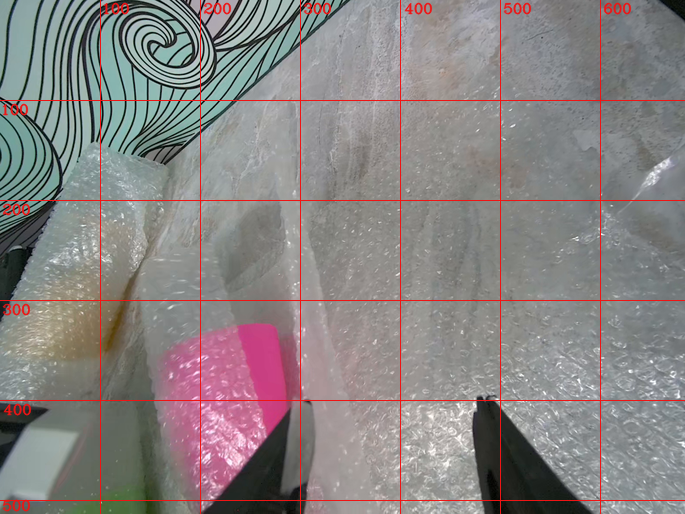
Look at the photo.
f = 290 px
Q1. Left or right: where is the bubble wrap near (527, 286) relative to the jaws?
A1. I'd say right.

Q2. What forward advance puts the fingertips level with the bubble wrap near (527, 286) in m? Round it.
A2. Around 0.11 meters forward.

